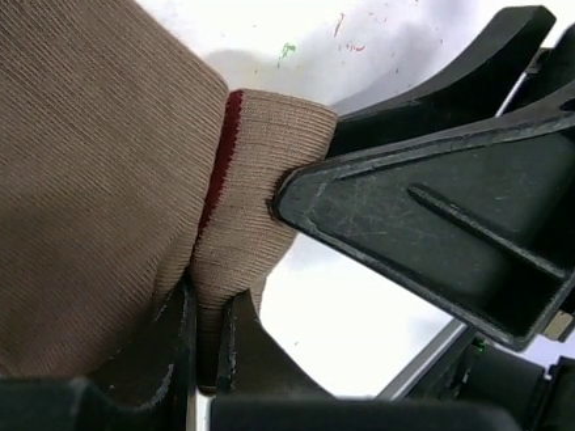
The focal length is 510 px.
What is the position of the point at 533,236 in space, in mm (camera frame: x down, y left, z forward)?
(6, -69, 151)

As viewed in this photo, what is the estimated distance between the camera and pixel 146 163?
0.123 metres

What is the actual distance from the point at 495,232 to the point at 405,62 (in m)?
0.120

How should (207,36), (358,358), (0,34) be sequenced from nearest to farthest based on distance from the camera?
(0,34) < (207,36) < (358,358)

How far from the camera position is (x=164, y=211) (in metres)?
0.128

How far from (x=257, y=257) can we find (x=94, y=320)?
1.76 inches

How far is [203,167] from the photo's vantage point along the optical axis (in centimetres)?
13.2

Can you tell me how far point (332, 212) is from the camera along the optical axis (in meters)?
0.133

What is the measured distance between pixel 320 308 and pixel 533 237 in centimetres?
11.1

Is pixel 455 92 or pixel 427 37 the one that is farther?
pixel 427 37

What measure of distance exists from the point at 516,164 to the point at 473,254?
2.7 centimetres

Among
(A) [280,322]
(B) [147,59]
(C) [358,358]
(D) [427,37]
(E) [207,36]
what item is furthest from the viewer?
(C) [358,358]

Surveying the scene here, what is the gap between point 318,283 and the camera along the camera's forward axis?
0.232m

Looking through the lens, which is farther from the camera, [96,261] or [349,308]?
[349,308]

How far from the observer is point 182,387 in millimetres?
73

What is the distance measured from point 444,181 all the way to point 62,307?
0.335ft

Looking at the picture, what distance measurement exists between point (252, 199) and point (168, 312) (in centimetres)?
4.0

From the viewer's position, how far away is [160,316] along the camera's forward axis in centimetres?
10.8

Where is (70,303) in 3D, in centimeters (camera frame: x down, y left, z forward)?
(2.1, 5.3, 11.9)

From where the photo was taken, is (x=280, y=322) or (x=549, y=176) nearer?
(x=549, y=176)

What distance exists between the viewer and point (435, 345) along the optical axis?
414 millimetres

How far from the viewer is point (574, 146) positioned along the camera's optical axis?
0.145 metres

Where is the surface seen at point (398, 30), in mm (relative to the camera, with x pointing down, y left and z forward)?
(-79, -48, 228)
